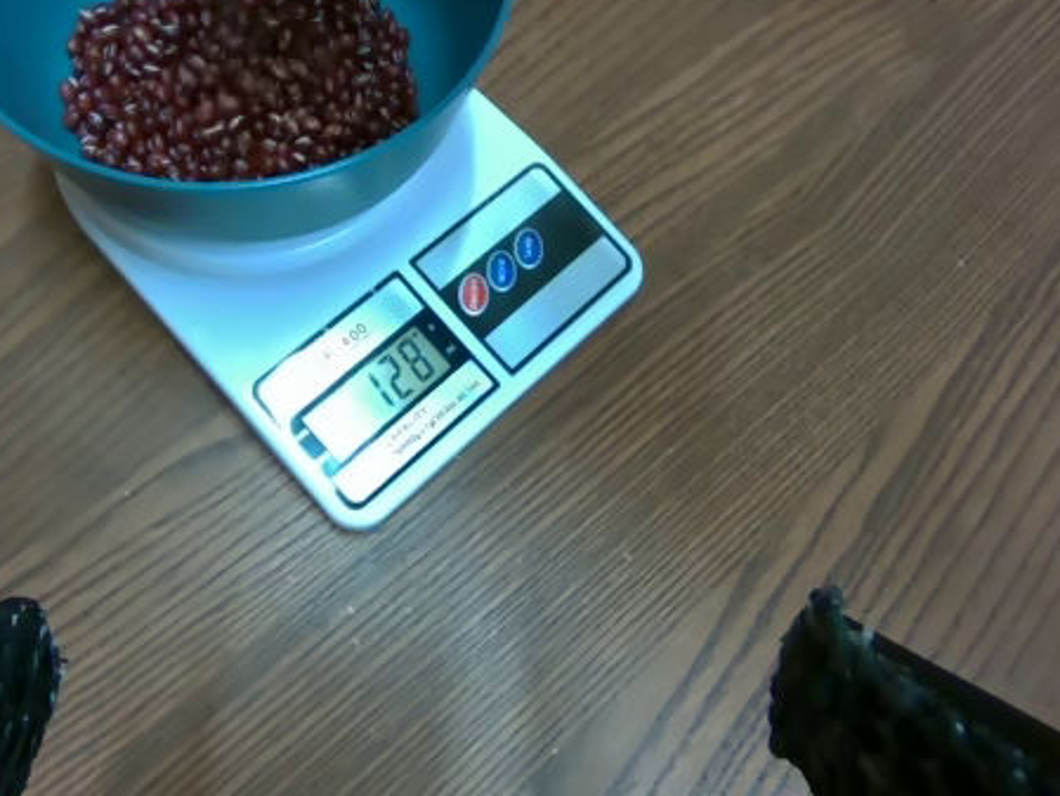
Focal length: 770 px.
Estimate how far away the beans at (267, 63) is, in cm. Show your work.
Actual span: about 11.8 cm
Opposite edges: (72, 63), (409, 63)
Span in the image = 409 - 72 = 337 px
Distance from the camera = focal length * actual span / span in the image = 770 * 11.8 / 337 = 27.0 cm
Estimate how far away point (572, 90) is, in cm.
33.6
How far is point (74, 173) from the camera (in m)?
0.200
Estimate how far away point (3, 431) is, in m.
0.269
